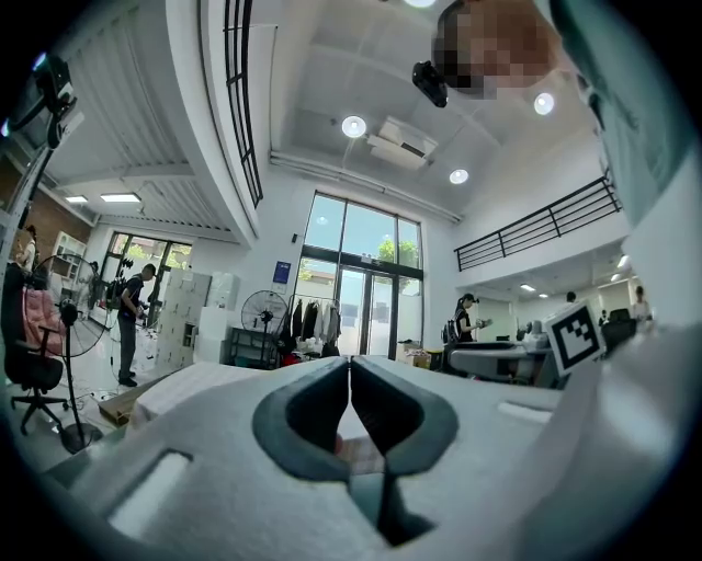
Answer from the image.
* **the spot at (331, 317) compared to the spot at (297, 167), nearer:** the spot at (331, 317)
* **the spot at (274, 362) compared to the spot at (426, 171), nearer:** the spot at (274, 362)
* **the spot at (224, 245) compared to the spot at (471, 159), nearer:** the spot at (224, 245)
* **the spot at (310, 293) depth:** 11.9 ft
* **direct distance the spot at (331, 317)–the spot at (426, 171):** 16.5 ft
